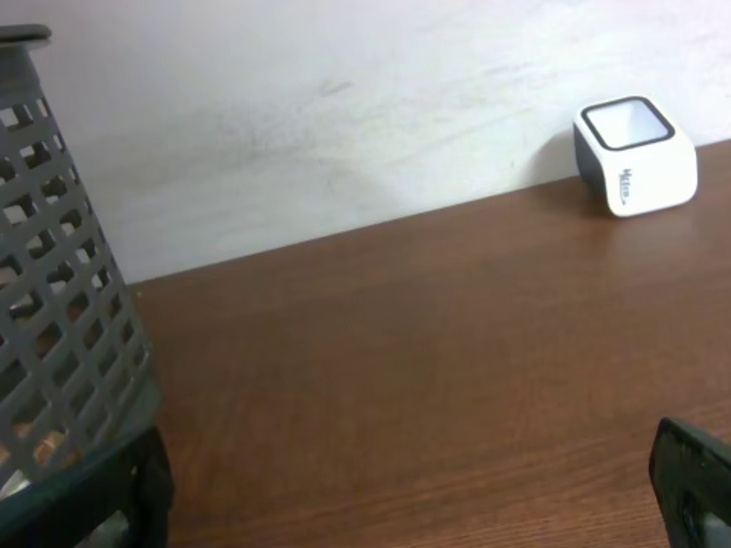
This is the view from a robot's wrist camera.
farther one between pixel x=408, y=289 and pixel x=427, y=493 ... pixel x=408, y=289
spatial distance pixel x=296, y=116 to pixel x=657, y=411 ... 18.8 inches
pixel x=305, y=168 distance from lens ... 24.2 inches
